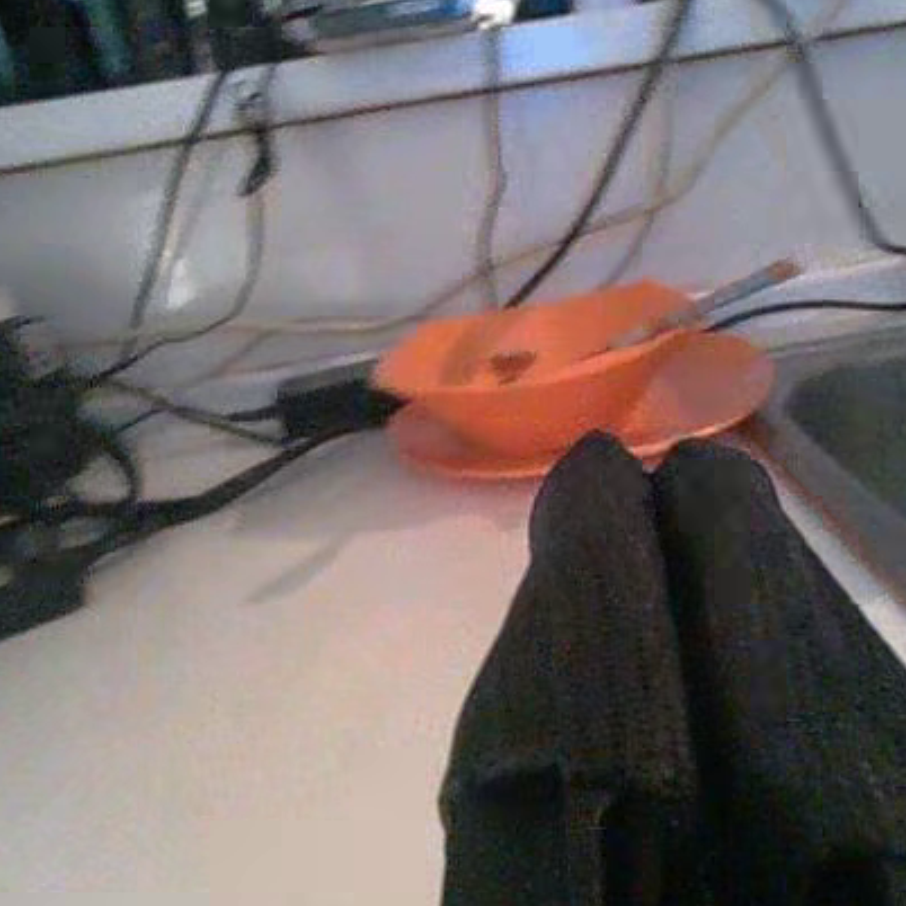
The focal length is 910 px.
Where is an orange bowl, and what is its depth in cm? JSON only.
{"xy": [578, 388], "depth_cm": 43.2}
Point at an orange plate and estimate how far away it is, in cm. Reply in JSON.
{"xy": [713, 384], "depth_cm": 53.8}
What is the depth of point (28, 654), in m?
0.39
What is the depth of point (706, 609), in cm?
7.2
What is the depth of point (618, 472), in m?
0.09
